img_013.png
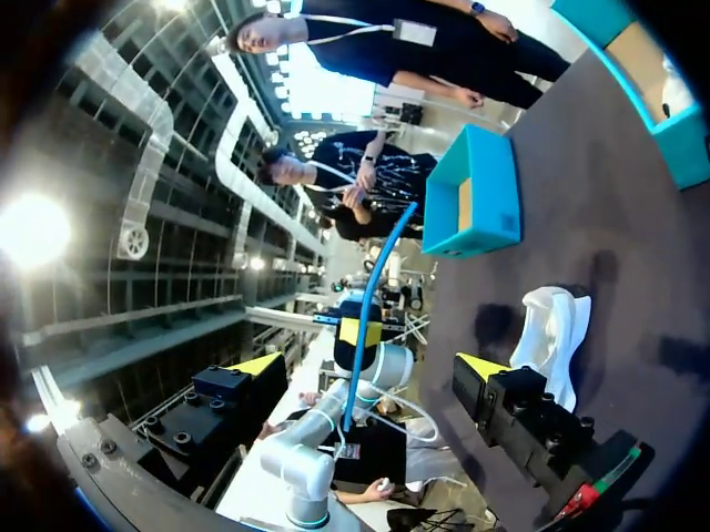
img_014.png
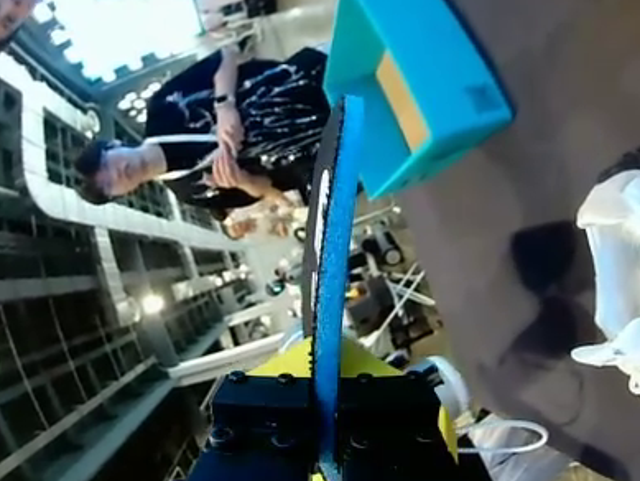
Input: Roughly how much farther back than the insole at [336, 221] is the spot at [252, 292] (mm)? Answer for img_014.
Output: 7345
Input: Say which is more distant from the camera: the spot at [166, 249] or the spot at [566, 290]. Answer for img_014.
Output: spot at [166, 249]
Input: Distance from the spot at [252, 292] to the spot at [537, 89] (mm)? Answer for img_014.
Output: 7419
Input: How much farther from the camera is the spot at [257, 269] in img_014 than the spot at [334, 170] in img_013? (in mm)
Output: 6077
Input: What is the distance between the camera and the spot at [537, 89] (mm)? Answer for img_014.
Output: 338
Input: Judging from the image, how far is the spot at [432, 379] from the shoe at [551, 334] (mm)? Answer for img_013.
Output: 686
